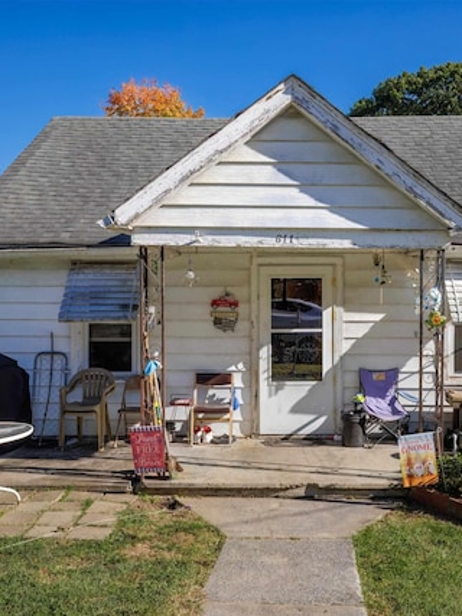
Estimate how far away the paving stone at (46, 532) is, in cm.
522.7
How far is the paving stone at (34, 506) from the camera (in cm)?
588.3
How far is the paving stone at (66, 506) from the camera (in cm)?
589.1
